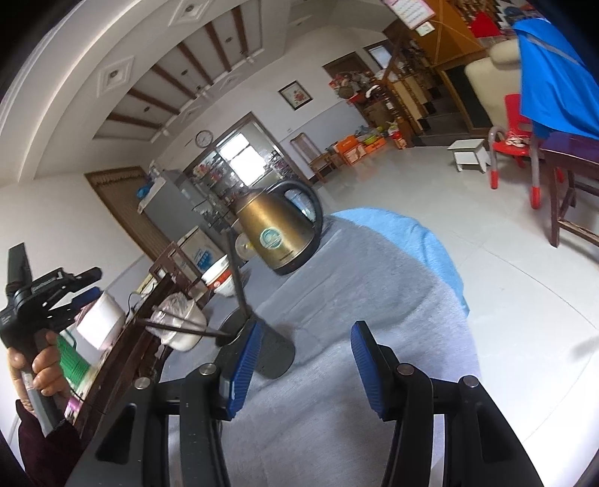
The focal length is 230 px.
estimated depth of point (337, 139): 4168 millimetres
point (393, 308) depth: 277 millimetres
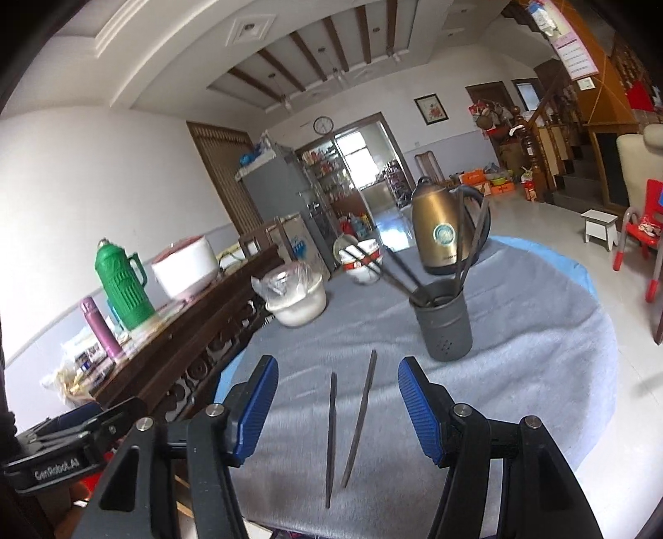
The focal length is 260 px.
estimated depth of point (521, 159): 3029 millimetres
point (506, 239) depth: 571 millimetres
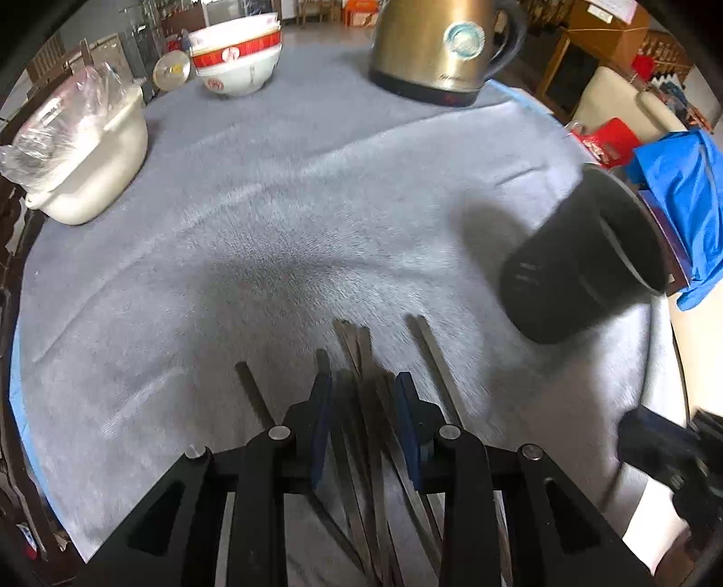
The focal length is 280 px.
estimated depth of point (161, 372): 146 millimetres
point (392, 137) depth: 231 millimetres
